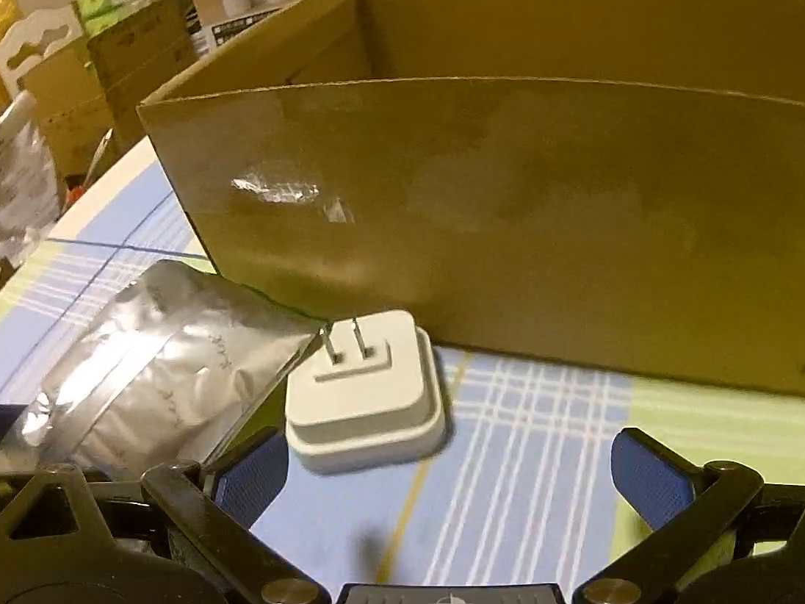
### To set a sponge in the opposite half of the image from the part of the box @ column 562, row 236, should the robot put it in the left or right half?
1. right
2. left
2.

### Suppose a robot drags the box @ column 562, row 236 a little to the left. Relative to the image, is that toward the centre or away from the centre?
1. toward the centre
2. away from the centre
1.

